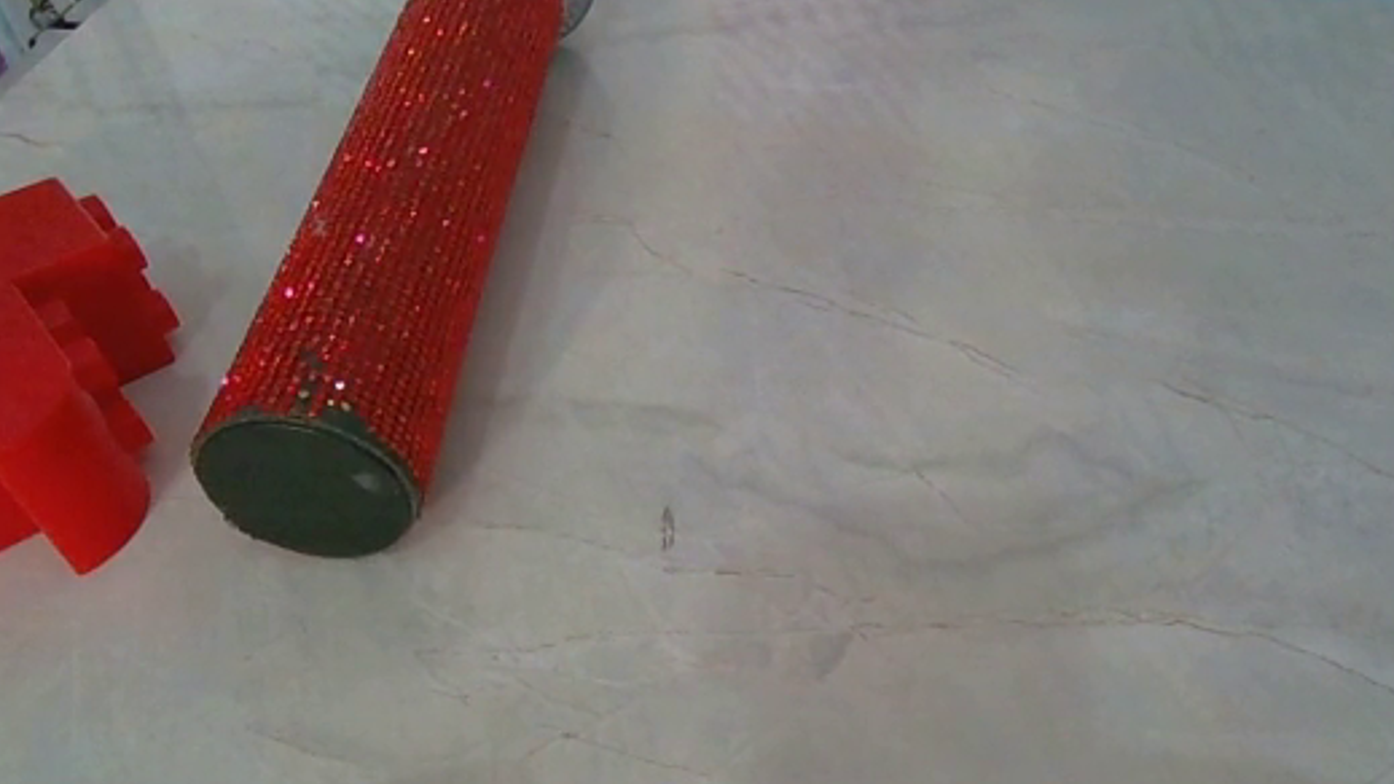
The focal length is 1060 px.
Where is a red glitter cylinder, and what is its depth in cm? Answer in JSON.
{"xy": [409, 224], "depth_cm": 20.7}
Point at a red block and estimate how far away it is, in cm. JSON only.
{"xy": [20, 398], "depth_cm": 18.0}
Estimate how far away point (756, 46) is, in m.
0.329
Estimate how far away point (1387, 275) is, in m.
0.256
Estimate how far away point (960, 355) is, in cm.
23.6
